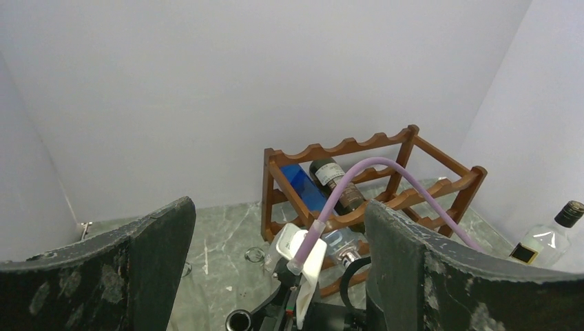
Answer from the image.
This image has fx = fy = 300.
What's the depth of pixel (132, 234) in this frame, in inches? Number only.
3.7
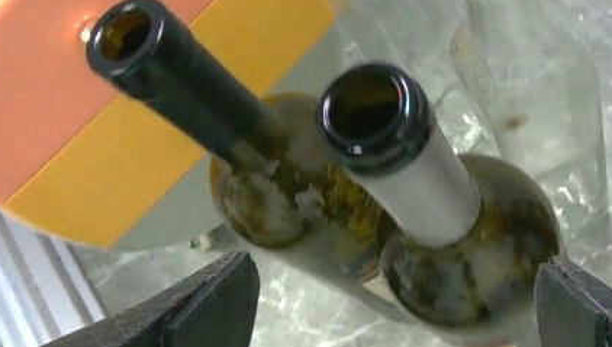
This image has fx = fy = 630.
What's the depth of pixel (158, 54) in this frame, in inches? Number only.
7.8
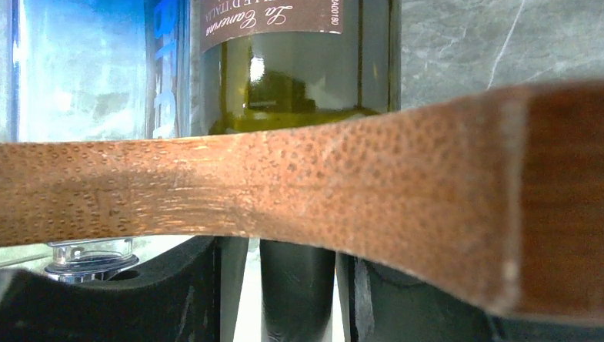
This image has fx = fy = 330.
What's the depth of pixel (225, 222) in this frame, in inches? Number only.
3.4
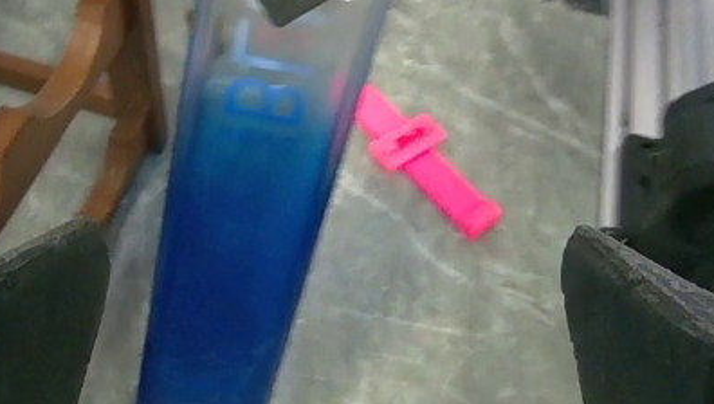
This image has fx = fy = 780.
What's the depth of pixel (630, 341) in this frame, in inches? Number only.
4.4
